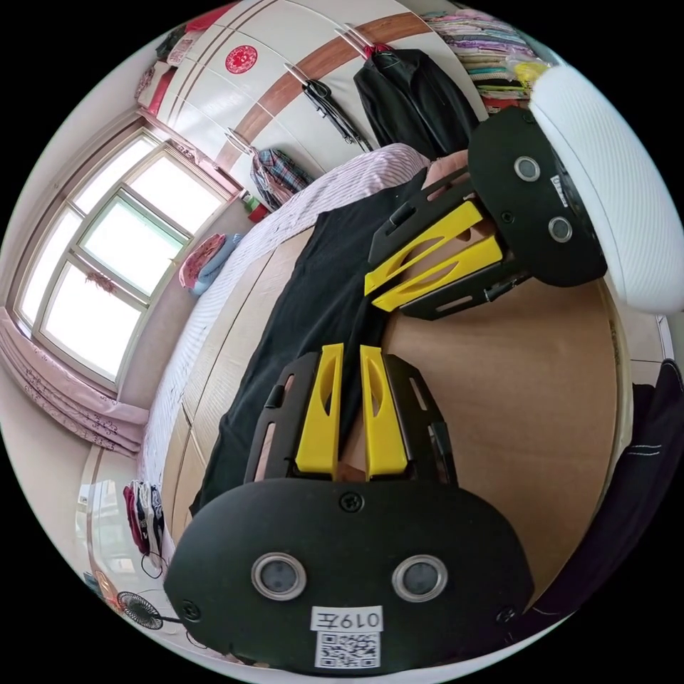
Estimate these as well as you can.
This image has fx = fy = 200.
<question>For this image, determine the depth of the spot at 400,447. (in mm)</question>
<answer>69 mm</answer>
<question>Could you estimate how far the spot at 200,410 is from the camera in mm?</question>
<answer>501 mm</answer>
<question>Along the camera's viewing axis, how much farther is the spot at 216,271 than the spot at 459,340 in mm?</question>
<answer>1506 mm</answer>
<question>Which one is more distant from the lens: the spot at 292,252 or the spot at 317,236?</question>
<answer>The spot at 292,252</answer>
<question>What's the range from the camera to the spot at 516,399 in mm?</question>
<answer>112 mm</answer>
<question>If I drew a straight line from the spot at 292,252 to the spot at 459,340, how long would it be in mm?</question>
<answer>547 mm</answer>
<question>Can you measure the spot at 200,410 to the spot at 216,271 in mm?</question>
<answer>1721 mm</answer>
